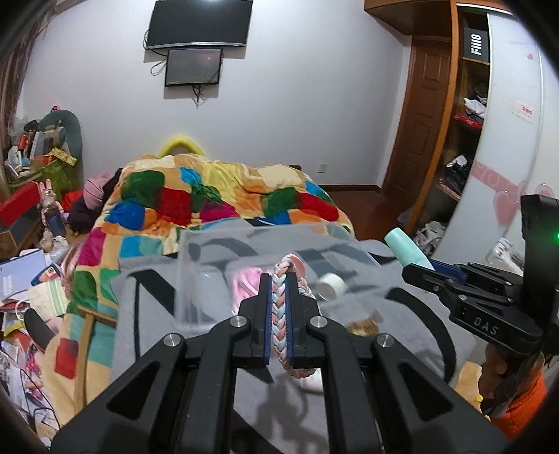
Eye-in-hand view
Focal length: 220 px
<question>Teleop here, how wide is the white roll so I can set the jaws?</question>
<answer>40 millimetres.</answer>
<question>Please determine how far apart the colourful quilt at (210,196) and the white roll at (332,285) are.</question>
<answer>632 millimetres.</answer>
